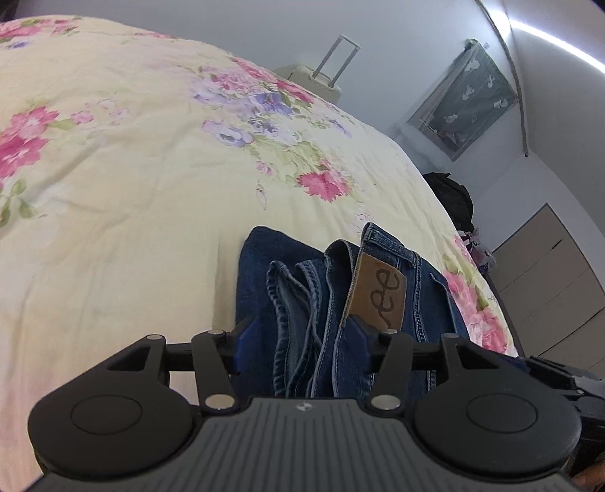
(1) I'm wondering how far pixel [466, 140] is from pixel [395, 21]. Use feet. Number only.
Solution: 5.1
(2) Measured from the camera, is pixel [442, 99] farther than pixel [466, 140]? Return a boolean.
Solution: False
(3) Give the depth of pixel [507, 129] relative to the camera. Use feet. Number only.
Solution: 7.7
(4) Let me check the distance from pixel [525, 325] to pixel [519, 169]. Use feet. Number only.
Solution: 6.2
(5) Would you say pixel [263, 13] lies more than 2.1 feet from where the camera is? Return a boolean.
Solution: True
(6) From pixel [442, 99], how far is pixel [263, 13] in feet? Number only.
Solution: 5.5
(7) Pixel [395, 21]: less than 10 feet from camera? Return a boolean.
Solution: True
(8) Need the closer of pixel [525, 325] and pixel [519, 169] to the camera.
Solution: pixel [525, 325]
